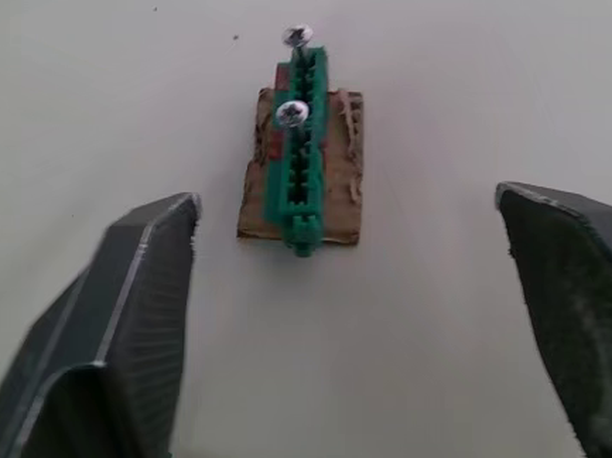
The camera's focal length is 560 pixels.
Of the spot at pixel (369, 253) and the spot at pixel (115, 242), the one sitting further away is the spot at pixel (369, 253).
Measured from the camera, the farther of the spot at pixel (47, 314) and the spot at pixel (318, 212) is the spot at pixel (318, 212).
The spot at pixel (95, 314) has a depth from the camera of six centimetres.
